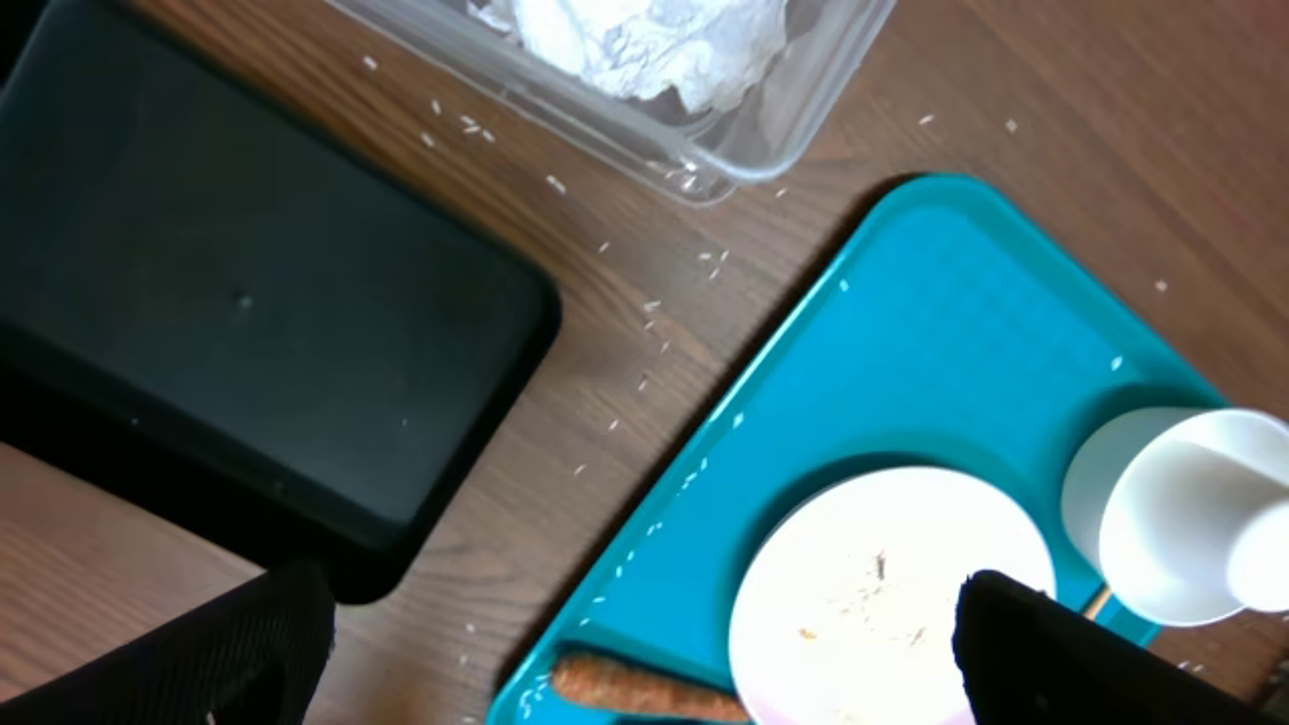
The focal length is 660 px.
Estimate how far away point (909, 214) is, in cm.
33.5
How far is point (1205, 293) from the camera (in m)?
0.365
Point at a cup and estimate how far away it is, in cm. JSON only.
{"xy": [1175, 496], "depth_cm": 31.9}
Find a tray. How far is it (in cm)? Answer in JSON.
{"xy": [955, 355], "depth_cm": 35.3}
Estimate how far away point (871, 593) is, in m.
0.363
